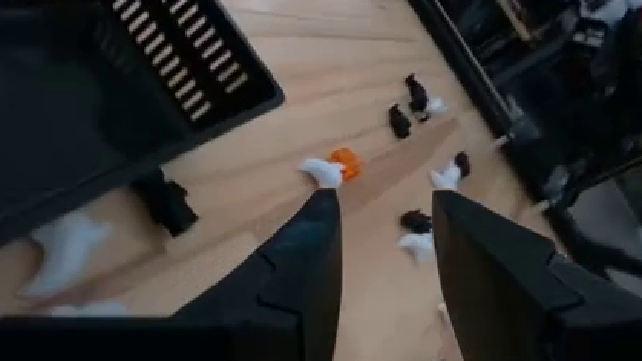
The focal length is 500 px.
Question: Please estimate how far the orange rounded decoration at 343,156 lies ahead of the gripper tips along its pointing axis. In inches, please.
Answer: 8.9 in

Question: how far sideways is the orange rounded decoration at 343,156 from the tool tip
In inches, please.
Answer: Left by 0.6 in

Question: Is the black basket at 58,65 still farther away than 10 in along the line the tool tip is pointing? Yes or no?
Answer: No

Question: Should the end effector go left or right so it's aligned with the black basket at 58,65?
Answer: Left

